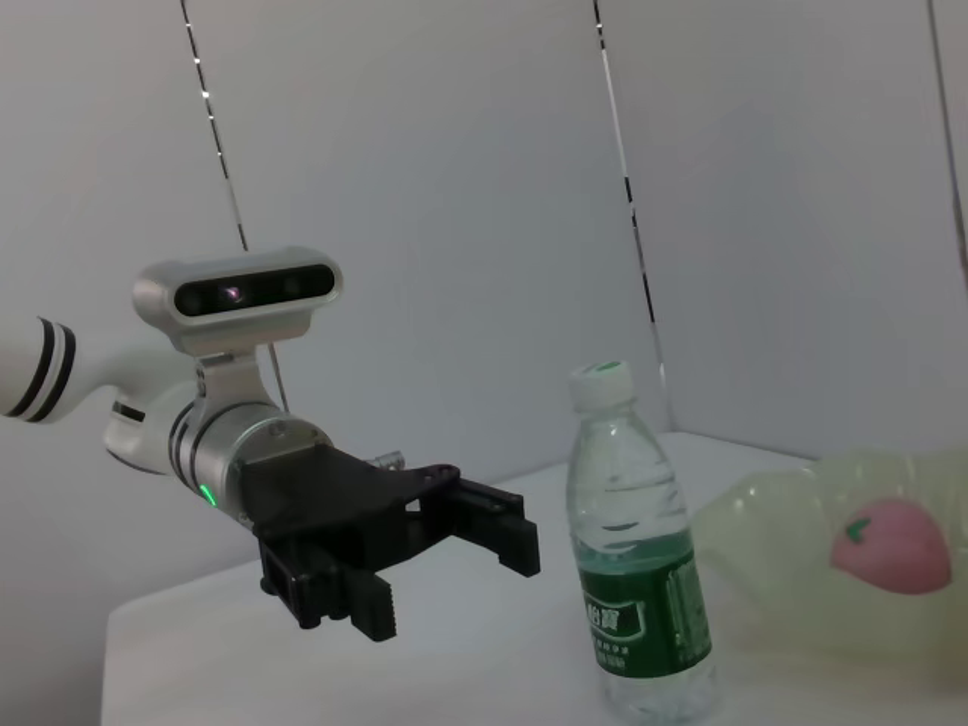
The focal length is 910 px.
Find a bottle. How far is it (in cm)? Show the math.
Pixel: (643, 575)
Edges: (574, 554), (690, 533)
Size in the image = √((690 − 574)² + (554 − 533)²) = 118 px
Real size ≈ 5.7 cm
Depth = focal length × real size ÷ size in the image = 910 × 5.7 ÷ 118 = 44.0 cm
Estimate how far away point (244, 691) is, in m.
0.59
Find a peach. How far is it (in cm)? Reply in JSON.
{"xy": [893, 549], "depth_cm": 50.8}
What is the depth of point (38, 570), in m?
0.80
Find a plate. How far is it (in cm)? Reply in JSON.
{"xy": [764, 530], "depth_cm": 57.6}
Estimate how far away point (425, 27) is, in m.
0.86
